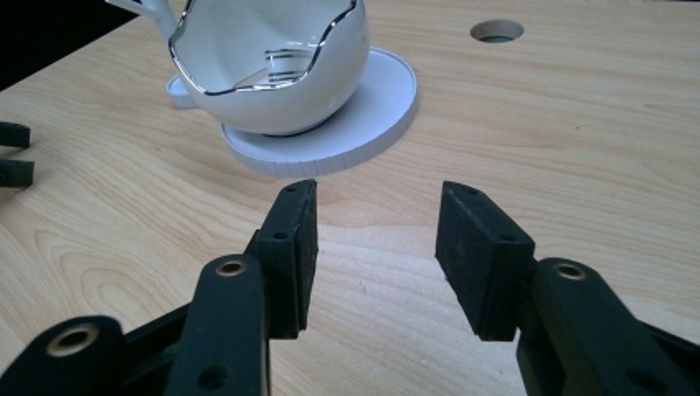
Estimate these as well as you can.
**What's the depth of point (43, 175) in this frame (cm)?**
It's about 32.2 cm away.

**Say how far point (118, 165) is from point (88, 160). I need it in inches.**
That's roughly 1.6 in.

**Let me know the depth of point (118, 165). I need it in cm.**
The depth is 31.1 cm.

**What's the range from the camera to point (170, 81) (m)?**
I'd say 0.366 m.

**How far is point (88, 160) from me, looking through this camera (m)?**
Close to 0.325 m.

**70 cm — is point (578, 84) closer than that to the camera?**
yep

